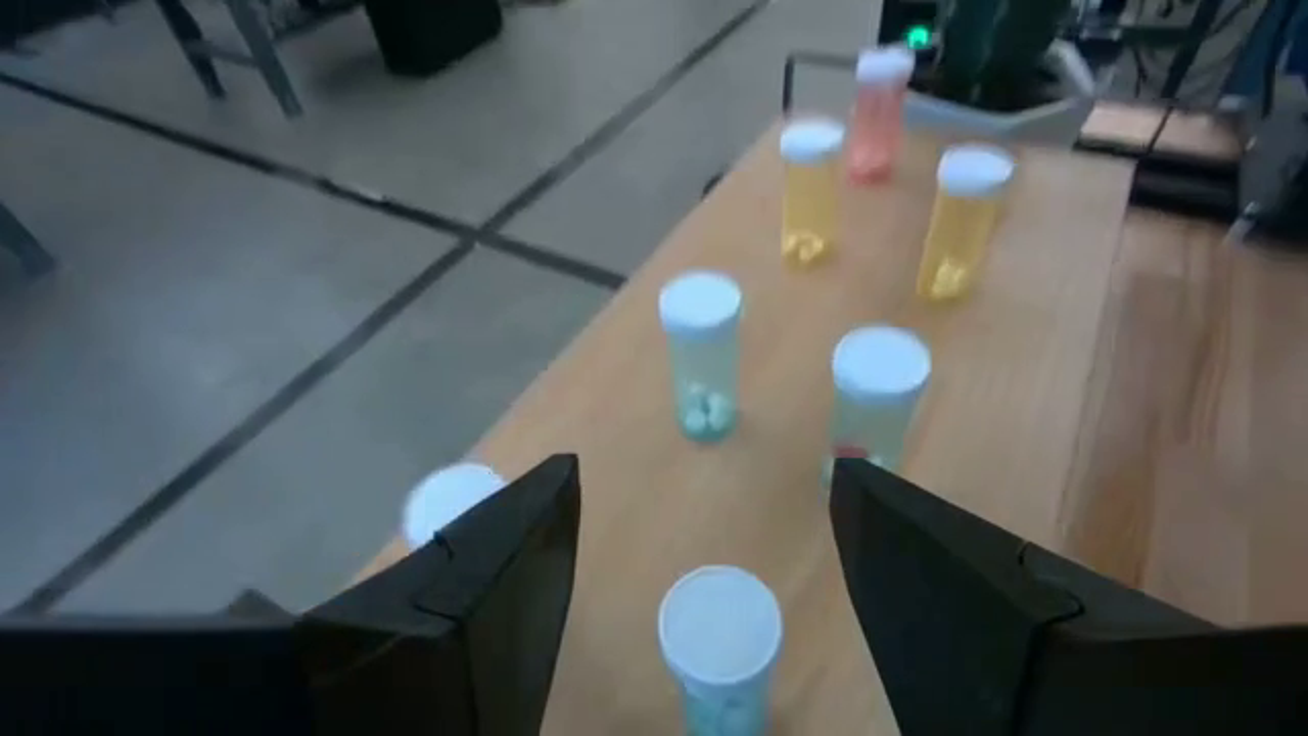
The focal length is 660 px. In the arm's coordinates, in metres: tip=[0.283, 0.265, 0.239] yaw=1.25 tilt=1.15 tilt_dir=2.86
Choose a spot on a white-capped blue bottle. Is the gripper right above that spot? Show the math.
White-capped blue bottle: pixel (718, 645)
Where the gripper would land: (731, 642)
Offset right in the picture ≈ -0.003 m
Offset up in the picture ≈ -0.001 m
Picture right, in the arm's axes = (cos(yaw), sin(yaw)) = (cos(1.25), sin(1.25)) = (0.315, 0.949)
Picture up, in the arm's axes = (-sin(yaw), cos(yaw)) = (-0.949, 0.315)
Move = offset right × picture right + offset up × picture up = -0.003 × (0.315, 0.949) + (-0.001) × (-0.949, 0.315) = (0.000, -0.003) m
Goal = tip + move = (0.283, 0.265) + (0.000, -0.003) = (0.283, 0.262) m
Distance to move = √(0.000² + (-0.003)²) = 0.003 m
Lined up (within 0.02 m)? 0.003 < 0.02, so yes
